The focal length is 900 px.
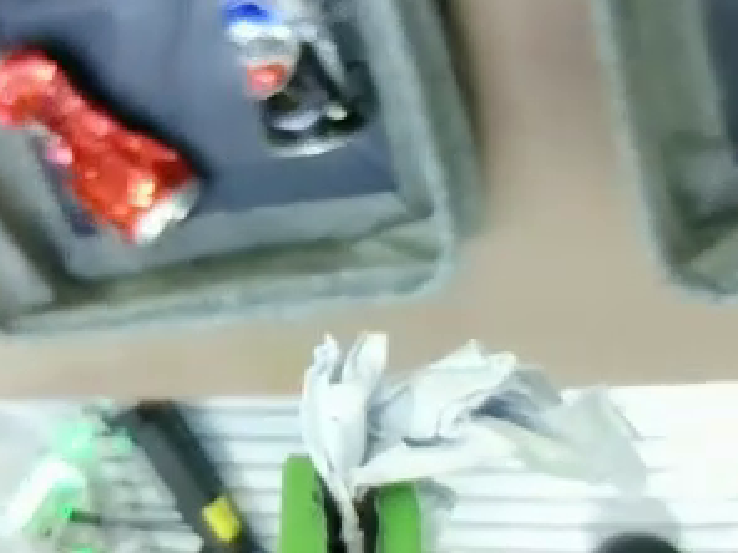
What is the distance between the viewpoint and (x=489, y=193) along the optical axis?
1.473 ft

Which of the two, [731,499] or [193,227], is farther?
[731,499]

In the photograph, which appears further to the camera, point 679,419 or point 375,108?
point 679,419

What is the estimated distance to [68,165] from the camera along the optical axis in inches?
18.02

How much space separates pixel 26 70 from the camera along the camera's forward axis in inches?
17.30

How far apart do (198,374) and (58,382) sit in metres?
0.117

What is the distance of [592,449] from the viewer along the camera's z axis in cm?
13.4

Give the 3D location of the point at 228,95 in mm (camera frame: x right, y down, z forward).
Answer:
(-71, -93, 459)

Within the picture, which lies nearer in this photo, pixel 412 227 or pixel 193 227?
pixel 412 227

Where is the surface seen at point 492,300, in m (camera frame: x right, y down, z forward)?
(0.065, 0.012, 0.480)

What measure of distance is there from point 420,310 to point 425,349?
2.5 centimetres

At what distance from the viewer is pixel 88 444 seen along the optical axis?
82.8 cm

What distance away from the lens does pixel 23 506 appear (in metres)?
0.803

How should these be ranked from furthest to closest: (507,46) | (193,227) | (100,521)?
(100,521)
(193,227)
(507,46)

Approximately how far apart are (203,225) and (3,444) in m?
0.463

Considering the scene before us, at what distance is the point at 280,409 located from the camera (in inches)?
29.79

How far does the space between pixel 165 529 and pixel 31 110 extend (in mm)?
516

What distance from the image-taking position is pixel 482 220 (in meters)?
0.456

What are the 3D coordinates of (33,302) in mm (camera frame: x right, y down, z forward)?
(-194, 15, 509)

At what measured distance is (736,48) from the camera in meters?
0.373

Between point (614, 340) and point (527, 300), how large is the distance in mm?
51

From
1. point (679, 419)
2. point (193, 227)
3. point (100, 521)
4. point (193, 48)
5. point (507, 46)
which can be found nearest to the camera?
point (507, 46)

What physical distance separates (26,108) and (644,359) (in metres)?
0.350
